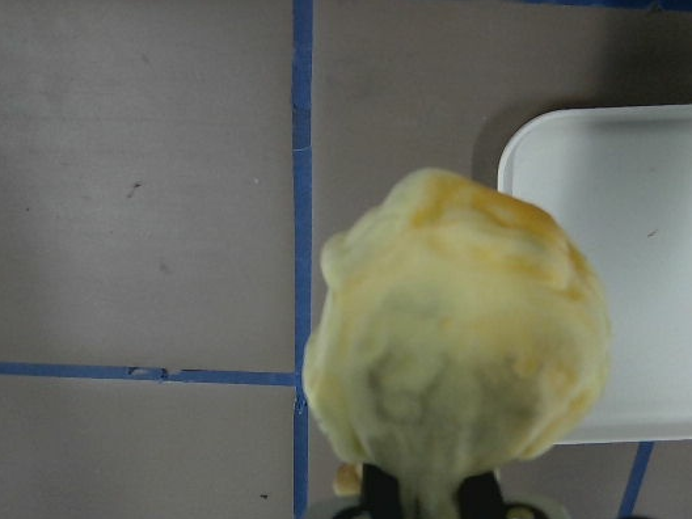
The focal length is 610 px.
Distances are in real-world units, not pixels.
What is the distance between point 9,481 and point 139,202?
0.808 ft

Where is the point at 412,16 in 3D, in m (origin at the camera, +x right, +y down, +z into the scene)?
(0.033, -0.122, 0.303)

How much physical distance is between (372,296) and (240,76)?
0.212 m

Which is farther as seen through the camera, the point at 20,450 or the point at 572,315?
the point at 20,450

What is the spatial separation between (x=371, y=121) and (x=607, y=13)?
0.427 ft

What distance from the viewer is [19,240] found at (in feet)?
1.202

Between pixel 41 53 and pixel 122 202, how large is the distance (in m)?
0.086

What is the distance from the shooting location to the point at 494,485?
0.420ft

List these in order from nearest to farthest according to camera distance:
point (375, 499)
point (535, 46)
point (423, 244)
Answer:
1. point (375, 499)
2. point (423, 244)
3. point (535, 46)

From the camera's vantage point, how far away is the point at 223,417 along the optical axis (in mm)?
415

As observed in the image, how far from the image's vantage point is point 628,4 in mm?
295

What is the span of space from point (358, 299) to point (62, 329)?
1.001 feet

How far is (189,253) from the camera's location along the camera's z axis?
1.197 ft

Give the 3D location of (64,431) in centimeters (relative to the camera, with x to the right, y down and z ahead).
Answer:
(-19.1, 11.7, 42.7)

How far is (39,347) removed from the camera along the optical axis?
15.67 inches

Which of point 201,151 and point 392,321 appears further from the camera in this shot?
point 201,151

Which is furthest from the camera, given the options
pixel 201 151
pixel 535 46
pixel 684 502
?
pixel 684 502

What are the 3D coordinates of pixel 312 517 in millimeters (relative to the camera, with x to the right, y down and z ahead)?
(-6, 49, 118)

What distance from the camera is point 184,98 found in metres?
0.326

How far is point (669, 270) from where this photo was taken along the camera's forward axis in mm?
353

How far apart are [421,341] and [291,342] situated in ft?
0.840

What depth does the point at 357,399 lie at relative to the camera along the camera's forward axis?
0.142 metres
